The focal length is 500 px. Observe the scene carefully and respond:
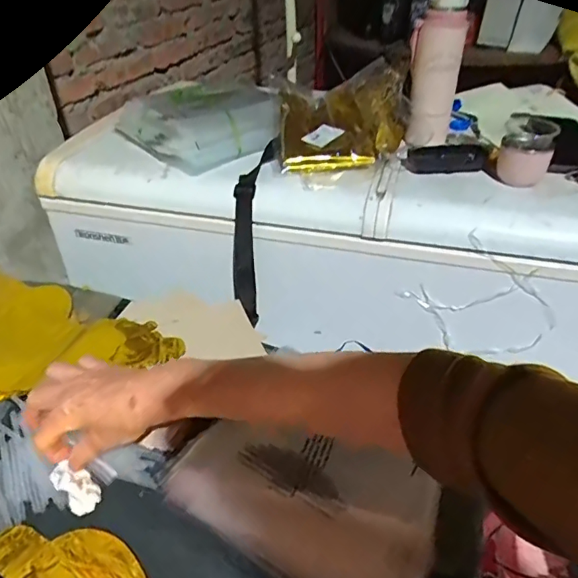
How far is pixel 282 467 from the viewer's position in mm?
499

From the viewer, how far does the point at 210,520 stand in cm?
45.9

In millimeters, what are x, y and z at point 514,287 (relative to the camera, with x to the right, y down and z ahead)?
(292, -2, 652)

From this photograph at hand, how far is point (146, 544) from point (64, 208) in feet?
1.759

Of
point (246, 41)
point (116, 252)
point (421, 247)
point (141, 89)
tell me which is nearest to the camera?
point (421, 247)

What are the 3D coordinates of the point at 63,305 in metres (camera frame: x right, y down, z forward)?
(-0.311, 0.022, 0.692)

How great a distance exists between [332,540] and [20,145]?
80.3 centimetres

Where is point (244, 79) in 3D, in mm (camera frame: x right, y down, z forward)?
(-157, -735, 1767)

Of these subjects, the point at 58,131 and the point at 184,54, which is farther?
the point at 184,54

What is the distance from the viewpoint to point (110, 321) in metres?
0.649

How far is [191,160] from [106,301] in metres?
0.245

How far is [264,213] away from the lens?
690mm

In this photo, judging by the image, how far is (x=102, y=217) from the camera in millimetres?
778

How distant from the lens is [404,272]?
26.81 inches

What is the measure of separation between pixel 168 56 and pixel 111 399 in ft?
4.229

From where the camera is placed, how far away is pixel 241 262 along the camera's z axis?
0.740 metres

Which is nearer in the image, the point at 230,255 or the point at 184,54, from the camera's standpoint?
the point at 230,255

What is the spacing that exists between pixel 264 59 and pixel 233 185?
4.593 ft

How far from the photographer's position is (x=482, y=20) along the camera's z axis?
1976mm

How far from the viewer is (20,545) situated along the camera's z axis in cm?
44.4

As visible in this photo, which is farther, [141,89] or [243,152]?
[141,89]

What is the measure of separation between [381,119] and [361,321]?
298mm

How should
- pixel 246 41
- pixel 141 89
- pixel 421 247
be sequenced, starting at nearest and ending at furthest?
pixel 421 247
pixel 141 89
pixel 246 41
